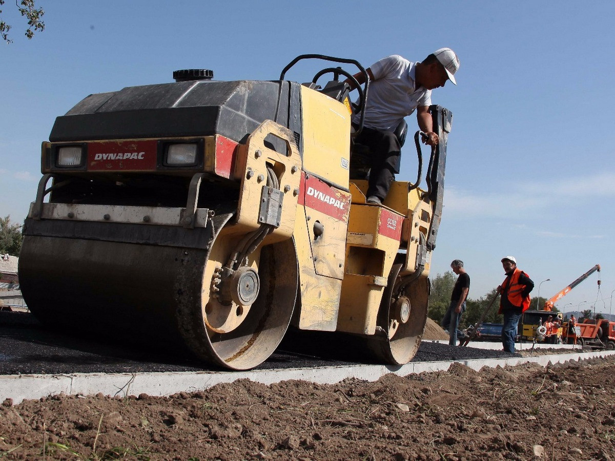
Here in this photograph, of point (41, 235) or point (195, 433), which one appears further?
point (41, 235)

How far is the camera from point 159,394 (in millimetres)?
3238

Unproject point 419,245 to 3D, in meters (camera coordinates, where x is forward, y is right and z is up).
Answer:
(5.71, 0.98, -0.13)

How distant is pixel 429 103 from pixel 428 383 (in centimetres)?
243

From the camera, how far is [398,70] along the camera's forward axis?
5520 mm

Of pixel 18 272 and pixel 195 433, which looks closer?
pixel 195 433

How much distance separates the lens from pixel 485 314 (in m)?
11.3

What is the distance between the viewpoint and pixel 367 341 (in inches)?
215

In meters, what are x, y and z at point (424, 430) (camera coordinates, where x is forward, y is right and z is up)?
(3.24, 0.57, -0.99)

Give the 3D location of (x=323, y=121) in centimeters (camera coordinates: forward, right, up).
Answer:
(458, 11, 76)

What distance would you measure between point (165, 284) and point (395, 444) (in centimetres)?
145

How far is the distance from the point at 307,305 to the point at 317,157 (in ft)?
3.28

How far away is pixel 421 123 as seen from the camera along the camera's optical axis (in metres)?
5.88

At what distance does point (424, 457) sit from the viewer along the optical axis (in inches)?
105

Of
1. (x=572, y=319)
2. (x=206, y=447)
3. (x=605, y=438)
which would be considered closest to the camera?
(x=206, y=447)

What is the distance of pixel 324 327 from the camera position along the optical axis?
452 centimetres

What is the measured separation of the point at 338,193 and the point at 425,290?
6.02 ft

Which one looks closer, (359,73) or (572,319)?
(359,73)

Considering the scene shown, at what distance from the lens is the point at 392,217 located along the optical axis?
207 inches

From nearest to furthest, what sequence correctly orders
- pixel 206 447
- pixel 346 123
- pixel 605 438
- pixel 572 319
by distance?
1. pixel 206 447
2. pixel 605 438
3. pixel 346 123
4. pixel 572 319

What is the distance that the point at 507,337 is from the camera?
912 cm

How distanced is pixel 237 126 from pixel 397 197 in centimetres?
222

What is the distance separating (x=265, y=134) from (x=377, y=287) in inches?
68.7
